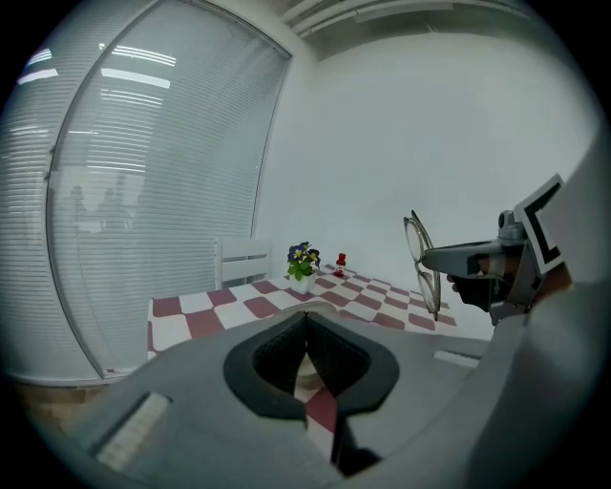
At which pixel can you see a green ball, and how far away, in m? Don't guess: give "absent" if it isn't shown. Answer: absent
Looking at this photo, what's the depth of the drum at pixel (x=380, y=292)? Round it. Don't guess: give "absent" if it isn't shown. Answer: absent
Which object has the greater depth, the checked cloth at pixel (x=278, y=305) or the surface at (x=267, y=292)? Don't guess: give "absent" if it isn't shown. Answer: The surface at (x=267, y=292)
